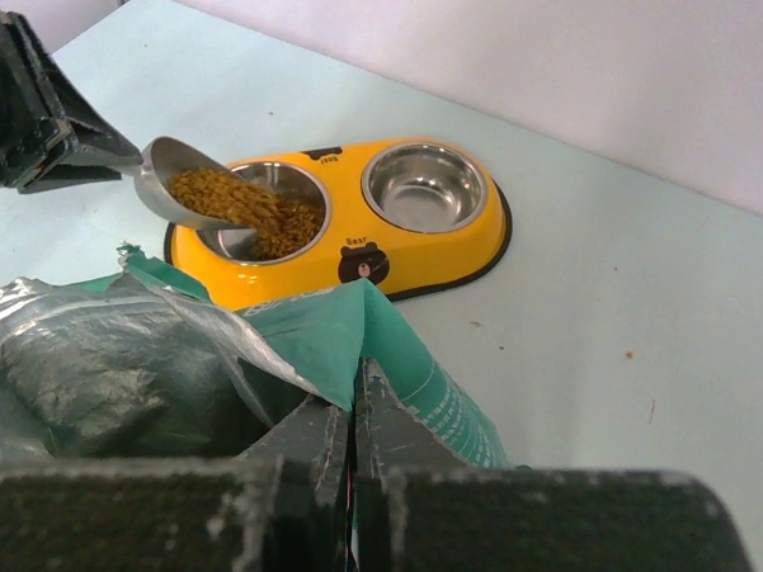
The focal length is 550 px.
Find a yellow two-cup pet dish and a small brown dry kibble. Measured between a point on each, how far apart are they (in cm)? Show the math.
Yellow two-cup pet dish: pixel (413, 235), depth ≈ 54.6 cm
Small brown dry kibble: pixel (222, 197), depth ≈ 51.5 cm
Offset across the image ≈ 18.6 cm
Depth offset = 54.6 - 51.5 = 3.1 cm
Total distance = √(offset across the image² + depth offset²) = √(18.6² + 3.1²) = 18.9 cm
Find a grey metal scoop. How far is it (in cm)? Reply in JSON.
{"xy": [170, 157], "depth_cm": 47.7}
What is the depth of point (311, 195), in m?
0.576
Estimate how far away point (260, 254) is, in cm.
54.1
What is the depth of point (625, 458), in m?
0.480
